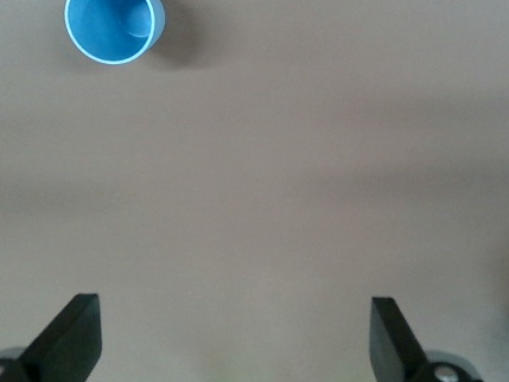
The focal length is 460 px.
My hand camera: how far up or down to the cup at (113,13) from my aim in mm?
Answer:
Up: 156 millimeters.
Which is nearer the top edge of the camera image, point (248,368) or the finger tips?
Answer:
The finger tips.
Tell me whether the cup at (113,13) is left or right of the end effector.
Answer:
Left.
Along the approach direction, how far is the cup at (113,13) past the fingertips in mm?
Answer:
346 millimeters.
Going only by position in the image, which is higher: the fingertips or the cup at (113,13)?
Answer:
The cup at (113,13).
